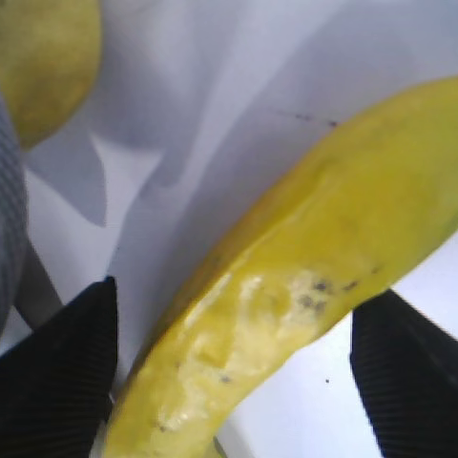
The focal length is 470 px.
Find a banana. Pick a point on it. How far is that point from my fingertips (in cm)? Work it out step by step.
Where the fingertips would meet: pixel (231, 309), depth ≈ 12.1 cm
Banana: pixel (387, 186), depth ≈ 9.0 cm
Ahead = object depth - fingertip depth = 9.0 - 12.1 = -3.1 cm
Right of the fingertips ≈ 3.0 cm
Down from the fingertips ≈ -3.0 cm
Distance = √(ahead² + right² + down²) = √((-3.1)² + 3.0² + (-3.0)²) = 5.3 cm
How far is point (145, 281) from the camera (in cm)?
17.6
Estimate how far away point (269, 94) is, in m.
0.131
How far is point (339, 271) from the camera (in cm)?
9.6
